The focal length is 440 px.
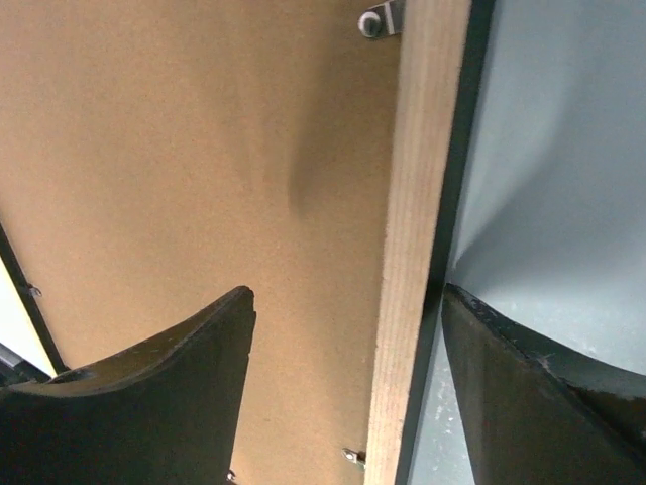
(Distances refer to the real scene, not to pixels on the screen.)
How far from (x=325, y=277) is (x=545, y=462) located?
0.108 meters

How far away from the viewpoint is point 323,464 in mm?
240

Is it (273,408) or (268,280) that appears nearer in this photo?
(268,280)

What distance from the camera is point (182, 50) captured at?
0.529ft

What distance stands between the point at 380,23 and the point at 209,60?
67 millimetres

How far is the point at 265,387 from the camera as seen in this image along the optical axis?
236 mm

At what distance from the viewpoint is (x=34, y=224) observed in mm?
313

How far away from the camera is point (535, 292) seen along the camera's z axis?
0.131m

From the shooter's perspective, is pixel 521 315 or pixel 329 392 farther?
pixel 329 392

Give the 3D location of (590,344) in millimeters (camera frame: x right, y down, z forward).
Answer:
(83, 31, 128)

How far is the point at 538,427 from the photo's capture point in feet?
0.235

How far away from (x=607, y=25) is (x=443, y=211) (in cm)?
6.0

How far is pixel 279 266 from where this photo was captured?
182mm

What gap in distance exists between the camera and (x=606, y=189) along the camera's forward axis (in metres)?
0.108

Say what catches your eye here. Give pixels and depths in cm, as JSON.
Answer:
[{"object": "panel", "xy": [170, 152], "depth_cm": 19.2}]

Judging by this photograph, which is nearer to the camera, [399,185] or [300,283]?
[399,185]

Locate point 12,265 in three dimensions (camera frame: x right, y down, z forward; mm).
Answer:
(-252, 19, 366)

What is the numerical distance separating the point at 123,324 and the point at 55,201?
0.091m
